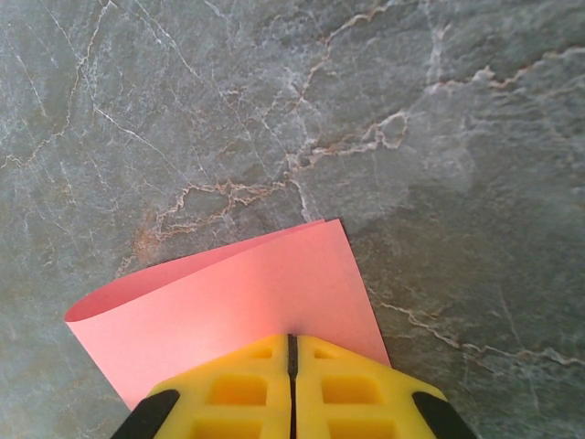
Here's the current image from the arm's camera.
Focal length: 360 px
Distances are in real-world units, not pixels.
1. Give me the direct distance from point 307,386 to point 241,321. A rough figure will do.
1 inch.
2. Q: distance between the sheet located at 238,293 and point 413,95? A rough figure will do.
2 inches.
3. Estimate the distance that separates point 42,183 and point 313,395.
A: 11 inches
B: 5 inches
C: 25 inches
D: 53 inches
B
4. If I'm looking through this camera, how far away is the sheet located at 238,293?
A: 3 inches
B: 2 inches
A
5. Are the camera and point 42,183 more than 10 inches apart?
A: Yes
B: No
B
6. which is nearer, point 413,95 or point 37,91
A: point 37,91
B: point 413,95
B
